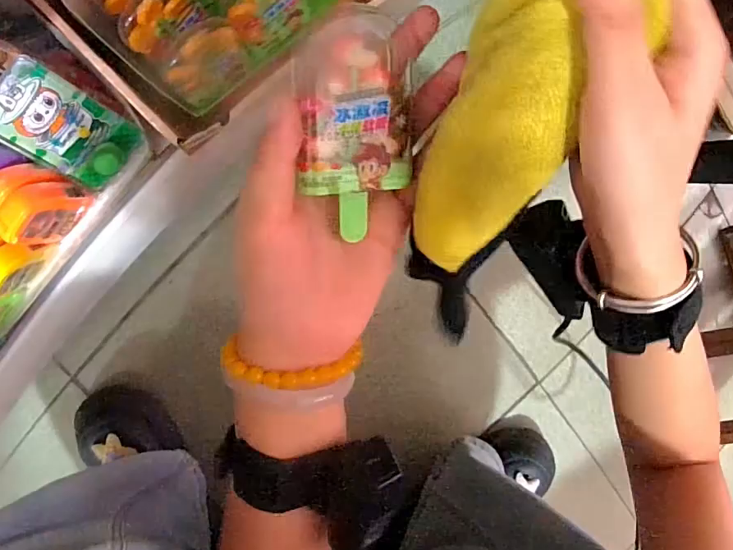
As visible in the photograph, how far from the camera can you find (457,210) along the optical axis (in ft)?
0.66

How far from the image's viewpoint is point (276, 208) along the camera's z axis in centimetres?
18.5

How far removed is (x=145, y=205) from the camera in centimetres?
36.2

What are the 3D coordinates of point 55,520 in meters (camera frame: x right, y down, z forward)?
(-0.206, 0.158, 0.257)

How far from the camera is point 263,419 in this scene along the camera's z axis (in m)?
0.24

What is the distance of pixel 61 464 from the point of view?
0.51m

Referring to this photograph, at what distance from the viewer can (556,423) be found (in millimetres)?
608

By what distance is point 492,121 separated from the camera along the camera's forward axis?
164mm

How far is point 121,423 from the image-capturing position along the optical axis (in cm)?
47.9

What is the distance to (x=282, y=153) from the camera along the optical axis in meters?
0.18
